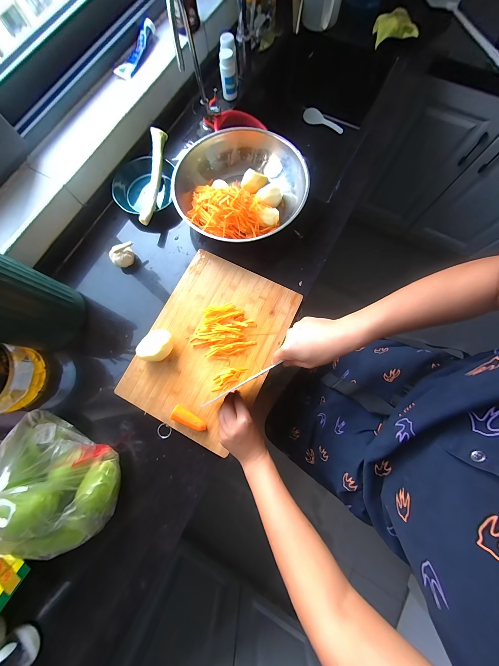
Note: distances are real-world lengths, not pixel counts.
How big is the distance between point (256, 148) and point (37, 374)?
73.7 cm

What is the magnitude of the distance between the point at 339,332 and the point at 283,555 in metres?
0.31

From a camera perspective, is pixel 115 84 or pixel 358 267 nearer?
pixel 115 84

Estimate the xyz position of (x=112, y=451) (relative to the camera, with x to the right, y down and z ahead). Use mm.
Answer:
(-267, 230, 444)

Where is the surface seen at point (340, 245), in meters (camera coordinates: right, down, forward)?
(0.568, -0.542, 1.419)

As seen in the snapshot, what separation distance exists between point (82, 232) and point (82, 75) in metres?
0.38

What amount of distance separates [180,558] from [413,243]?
1.80 meters

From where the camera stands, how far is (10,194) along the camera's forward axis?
1.708 feet

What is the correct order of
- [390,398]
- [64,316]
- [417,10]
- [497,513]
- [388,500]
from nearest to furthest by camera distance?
[497,513]
[388,500]
[390,398]
[64,316]
[417,10]

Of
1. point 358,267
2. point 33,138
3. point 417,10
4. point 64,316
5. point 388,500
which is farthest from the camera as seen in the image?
point 358,267

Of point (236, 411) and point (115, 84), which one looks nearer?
point (236, 411)

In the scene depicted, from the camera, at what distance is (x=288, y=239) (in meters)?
0.56

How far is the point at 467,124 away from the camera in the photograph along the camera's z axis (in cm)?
83.4

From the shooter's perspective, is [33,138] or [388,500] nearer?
[388,500]

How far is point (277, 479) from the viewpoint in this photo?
0.38 m

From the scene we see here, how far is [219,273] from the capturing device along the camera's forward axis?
532 mm

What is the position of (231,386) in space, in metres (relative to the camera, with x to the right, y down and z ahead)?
(-0.038, 0.111, 0.469)

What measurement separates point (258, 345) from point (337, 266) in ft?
4.21

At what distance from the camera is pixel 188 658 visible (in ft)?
1.90

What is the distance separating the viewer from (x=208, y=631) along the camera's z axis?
0.65m

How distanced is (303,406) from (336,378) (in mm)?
131

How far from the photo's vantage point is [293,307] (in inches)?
19.92

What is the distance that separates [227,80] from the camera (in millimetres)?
639
